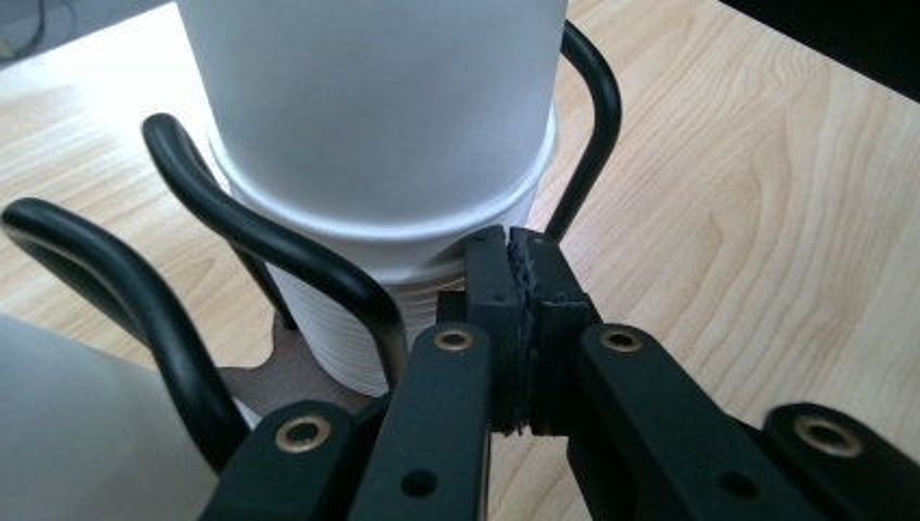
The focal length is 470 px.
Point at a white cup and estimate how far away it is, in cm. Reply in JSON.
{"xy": [380, 98], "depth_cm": 6.3}
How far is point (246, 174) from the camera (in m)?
0.081
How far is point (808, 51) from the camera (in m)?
0.344
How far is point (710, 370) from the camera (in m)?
0.208
